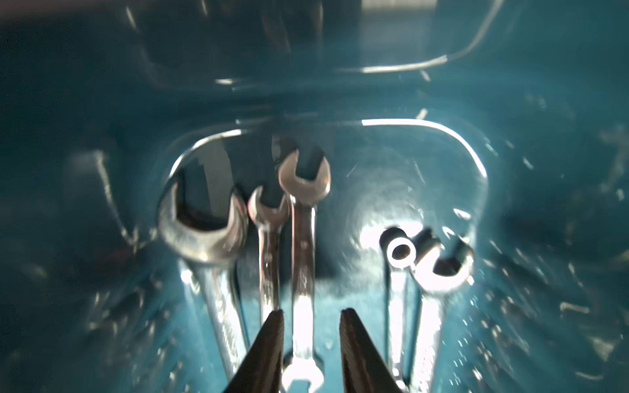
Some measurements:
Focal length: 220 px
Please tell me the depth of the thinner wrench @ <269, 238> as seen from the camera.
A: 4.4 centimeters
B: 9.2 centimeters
B
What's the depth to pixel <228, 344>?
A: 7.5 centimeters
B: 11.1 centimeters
B
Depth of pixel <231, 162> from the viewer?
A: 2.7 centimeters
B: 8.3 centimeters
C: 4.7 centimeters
B
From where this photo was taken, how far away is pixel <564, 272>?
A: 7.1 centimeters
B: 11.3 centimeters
A
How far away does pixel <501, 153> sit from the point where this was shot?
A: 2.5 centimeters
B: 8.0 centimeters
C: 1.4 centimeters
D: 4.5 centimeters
B
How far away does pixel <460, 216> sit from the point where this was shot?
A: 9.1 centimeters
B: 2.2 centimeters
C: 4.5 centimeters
A
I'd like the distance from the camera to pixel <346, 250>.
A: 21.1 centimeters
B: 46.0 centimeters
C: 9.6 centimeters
C
